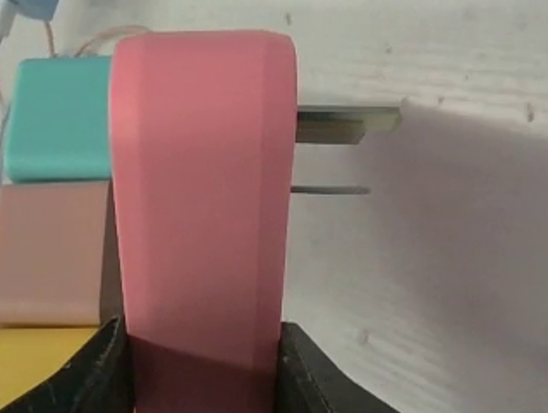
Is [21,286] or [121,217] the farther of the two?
[21,286]

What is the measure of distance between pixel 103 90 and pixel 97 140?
0.017m

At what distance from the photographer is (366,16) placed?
0.835 feet

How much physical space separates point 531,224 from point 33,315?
14.8 centimetres

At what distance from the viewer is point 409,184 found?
0.240m

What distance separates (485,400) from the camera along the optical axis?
0.218 metres

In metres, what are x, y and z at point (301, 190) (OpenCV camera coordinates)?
(0.010, -0.006, 0.268)

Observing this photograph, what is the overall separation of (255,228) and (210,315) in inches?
0.81

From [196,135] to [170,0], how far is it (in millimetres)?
237

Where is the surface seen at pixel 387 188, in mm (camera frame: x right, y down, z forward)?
(40, -6, 245)

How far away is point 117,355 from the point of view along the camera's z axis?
4.66 inches

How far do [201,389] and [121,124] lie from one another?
5.7 centimetres

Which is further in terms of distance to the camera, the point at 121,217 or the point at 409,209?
the point at 409,209

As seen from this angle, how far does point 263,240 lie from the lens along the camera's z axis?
0.118 meters

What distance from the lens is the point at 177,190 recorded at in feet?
0.369

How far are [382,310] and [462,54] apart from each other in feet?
0.297

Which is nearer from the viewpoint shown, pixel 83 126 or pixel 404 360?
pixel 83 126

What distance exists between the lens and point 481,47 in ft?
0.740

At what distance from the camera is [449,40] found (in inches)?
9.17

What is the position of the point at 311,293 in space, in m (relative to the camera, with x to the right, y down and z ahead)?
(0.014, 0.034, 0.264)

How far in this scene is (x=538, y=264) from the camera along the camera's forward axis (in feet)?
0.689

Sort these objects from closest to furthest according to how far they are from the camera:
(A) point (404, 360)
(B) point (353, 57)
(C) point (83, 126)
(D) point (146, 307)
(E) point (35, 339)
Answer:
(D) point (146, 307)
(E) point (35, 339)
(C) point (83, 126)
(A) point (404, 360)
(B) point (353, 57)

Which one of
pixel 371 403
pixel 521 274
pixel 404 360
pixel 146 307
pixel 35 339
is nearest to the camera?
pixel 371 403
